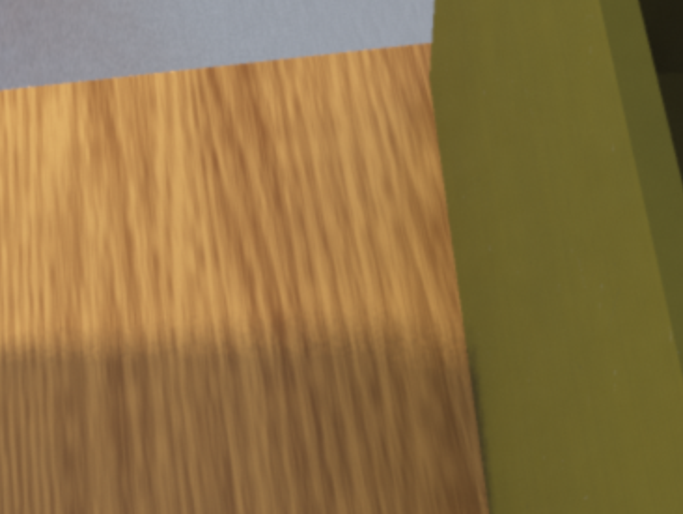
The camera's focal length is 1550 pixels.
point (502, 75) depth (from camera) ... 38 cm.
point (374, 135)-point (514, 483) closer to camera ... Point (514, 483).
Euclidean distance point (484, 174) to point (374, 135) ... 12 cm.
